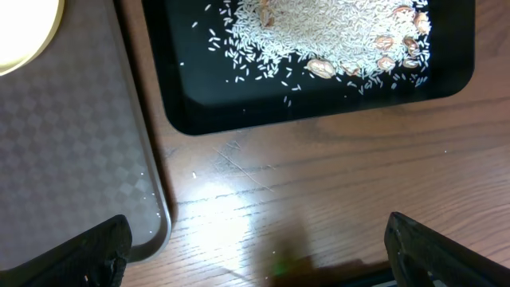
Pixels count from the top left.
How much farther forward along the gripper's pointing direction is the yellow plate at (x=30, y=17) than the fingertips in inches? Round it.
=> 8 inches more.
On which side, left or right, of the fingers is the black tray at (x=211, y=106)?
=> My answer: left.
What's the distance to the black tray from the camera position in inches? Round it.
=> I'd say 10 inches.
How should I move — left/right, up/down — so the gripper aims at the yellow plate in inches? Round it.
=> Move 8 inches left and 3 inches up to align with the yellow plate.
